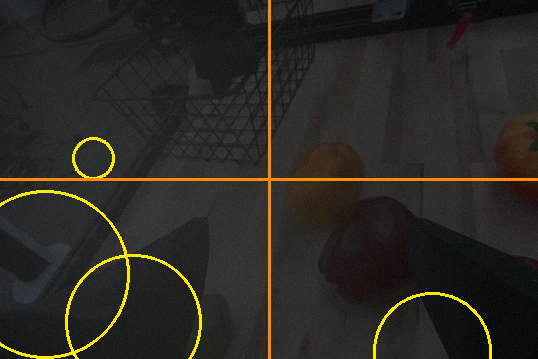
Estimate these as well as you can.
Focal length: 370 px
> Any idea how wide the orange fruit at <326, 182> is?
approximately 73 mm
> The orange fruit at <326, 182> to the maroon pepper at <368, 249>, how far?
approximately 84 mm
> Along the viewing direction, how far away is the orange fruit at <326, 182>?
approximately 324 mm
